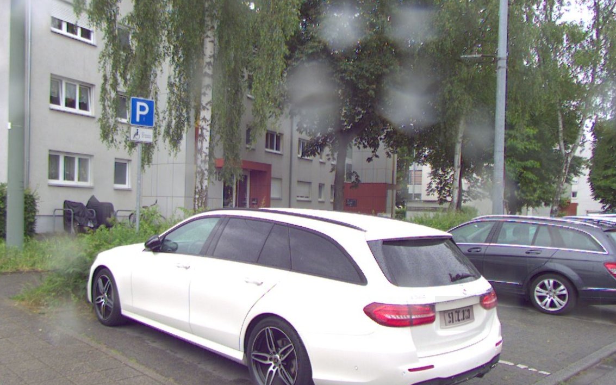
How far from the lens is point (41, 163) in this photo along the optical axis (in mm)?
18054

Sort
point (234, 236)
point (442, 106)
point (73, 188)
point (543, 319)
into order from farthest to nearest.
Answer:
point (442, 106)
point (73, 188)
point (543, 319)
point (234, 236)

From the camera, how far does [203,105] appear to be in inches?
509

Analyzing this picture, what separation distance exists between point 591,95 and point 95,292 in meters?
28.1

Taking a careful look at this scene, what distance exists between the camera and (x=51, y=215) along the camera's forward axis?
18.4 m

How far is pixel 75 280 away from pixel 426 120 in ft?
75.5

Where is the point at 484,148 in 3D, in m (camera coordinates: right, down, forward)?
(9.82, -2.37, 32.13)

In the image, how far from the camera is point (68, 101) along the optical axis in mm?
21688

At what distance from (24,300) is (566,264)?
795cm

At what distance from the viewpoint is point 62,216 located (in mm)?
18849

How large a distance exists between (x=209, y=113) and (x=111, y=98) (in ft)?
10.6

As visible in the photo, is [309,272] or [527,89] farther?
[527,89]

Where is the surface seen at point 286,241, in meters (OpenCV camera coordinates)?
(-0.18, 0.38, 4.39)

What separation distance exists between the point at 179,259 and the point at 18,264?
18.6 feet

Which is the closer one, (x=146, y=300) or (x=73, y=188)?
(x=146, y=300)

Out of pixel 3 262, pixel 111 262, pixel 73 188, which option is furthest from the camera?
pixel 73 188

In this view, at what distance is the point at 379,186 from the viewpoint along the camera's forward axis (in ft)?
130

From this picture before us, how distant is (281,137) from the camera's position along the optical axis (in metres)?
33.2

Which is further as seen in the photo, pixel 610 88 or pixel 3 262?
pixel 610 88

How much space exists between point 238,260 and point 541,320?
521 cm

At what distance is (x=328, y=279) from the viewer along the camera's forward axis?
159 inches

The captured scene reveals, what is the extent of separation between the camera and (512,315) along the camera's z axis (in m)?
8.25

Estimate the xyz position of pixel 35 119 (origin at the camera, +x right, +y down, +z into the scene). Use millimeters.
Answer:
(-9465, -2465, 17854)
